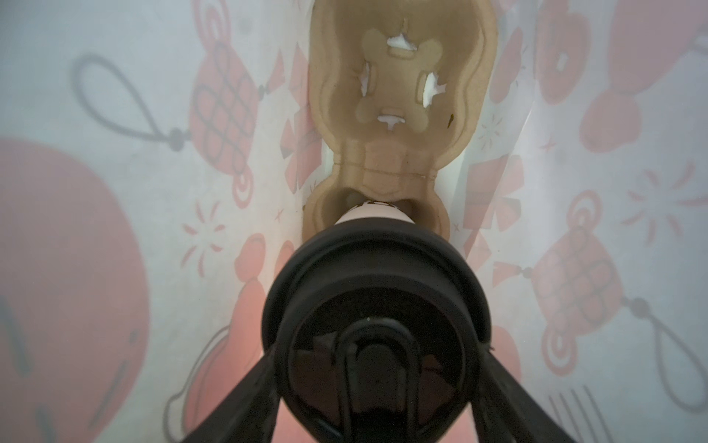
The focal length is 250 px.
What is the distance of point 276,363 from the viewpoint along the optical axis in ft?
0.273

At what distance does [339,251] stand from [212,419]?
0.051m

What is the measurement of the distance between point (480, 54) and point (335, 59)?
8.4cm

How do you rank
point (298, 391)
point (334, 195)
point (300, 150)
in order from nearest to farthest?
1. point (298, 391)
2. point (300, 150)
3. point (334, 195)

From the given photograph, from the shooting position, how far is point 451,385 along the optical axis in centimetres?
8.3

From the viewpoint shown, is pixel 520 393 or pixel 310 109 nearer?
pixel 520 393

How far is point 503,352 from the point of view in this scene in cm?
13.1

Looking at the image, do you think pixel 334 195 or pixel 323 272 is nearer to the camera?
pixel 323 272

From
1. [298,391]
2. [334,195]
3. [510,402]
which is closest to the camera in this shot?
[510,402]

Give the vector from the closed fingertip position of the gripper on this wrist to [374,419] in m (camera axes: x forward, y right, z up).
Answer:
(-0.007, 0.001, -0.017)

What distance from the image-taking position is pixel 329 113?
15.2cm

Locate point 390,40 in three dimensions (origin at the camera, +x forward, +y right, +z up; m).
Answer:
(0.155, 0.010, 0.103)

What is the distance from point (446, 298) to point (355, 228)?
0.037m

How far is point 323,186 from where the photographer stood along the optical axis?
0.169 meters

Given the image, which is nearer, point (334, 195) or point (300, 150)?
point (300, 150)

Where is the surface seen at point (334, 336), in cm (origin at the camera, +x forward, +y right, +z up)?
(8.1, -1.3, -3.7)

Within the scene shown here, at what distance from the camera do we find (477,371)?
8.3 cm

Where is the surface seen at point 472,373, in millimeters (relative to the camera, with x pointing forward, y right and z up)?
(84, 33, -50)

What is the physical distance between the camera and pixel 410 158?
163mm

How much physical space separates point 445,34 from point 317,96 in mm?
84

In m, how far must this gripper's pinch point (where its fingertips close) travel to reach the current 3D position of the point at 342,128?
0.122

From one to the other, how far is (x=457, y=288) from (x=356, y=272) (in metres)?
0.037

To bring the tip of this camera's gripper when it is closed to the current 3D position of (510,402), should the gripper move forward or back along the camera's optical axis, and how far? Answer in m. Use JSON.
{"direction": "back", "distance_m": 0.029}

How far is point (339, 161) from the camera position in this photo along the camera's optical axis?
164 millimetres

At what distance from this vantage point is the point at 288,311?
3.12 inches

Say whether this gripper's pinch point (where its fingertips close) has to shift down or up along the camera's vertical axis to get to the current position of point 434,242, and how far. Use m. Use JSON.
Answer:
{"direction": "up", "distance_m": 0.041}

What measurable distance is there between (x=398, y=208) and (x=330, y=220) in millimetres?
49
